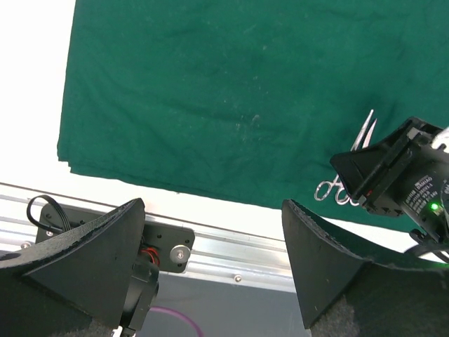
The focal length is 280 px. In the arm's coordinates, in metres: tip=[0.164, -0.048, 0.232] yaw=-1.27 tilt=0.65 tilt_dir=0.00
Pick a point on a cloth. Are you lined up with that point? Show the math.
Cloth: at (229, 100)
Going straight down, the gripper lands at: (184, 141)
Offset right in the picture ≈ 0.058 m
Offset up in the picture ≈ 0.051 m
Picture right, in the arm's axes = (cos(yaw), sin(yaw)) = (cos(-1.27), sin(-1.27)) = (0.296, -0.955)
Picture up, in the arm's axes = (-sin(yaw), cos(yaw)) = (0.955, 0.296)
Move = offset right * picture right + offset up * picture up = 0.058 * (0.296, -0.955) + 0.051 * (0.955, 0.296) = (0.066, -0.040) m
Target = tip + move = (0.164, -0.048) + (0.066, -0.040) = (0.230, -0.088) m
Length of the move = sqrt(0.066^2 + (-0.040)^2) = 0.077 m
Lined up (within 0.02 m)? 0.077 >= 0.02, so no
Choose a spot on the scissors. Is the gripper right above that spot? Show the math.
Scissors: at (342, 199)
Going straight down, the gripper lands at: (184, 141)
Offset right in the picture ≈ 0.240 m
Offset up in the picture ≈ -0.097 m
Picture right, in the arm's axes = (cos(yaw), sin(yaw)) = (cos(-1.27), sin(-1.27)) = (0.296, -0.955)
Picture up, in the arm's axes = (-sin(yaw), cos(yaw)) = (0.955, 0.296)
Move = offset right * picture right + offset up * picture up = 0.240 * (0.296, -0.955) + (-0.097) * (0.955, 0.296) = (-0.022, -0.258) m
Target = tip + move = (0.164, -0.048) + (-0.022, -0.258) = (0.142, -0.306) m
Length of the move = sqrt((-0.022)^2 + (-0.258)^2) = 0.259 m
Lined up (within 0.02 m)? 0.259 >= 0.02, so no
